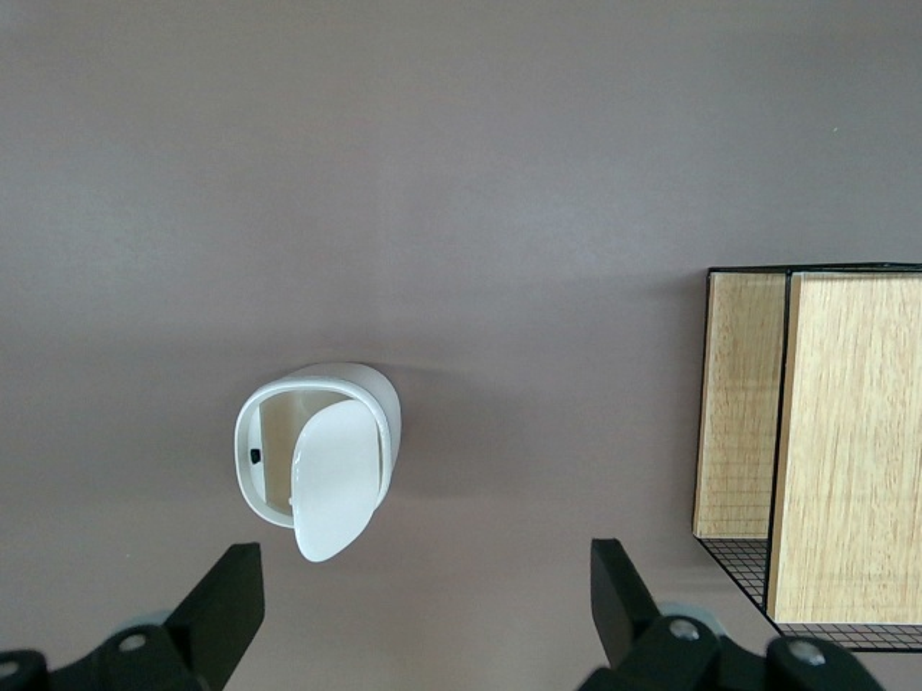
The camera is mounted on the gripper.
end effector lateral offset to the trash can at (376, 415): 0.069m left.
fingers to the trash can at (376, 415) forward along the gripper's pointing direction: 0.312m.
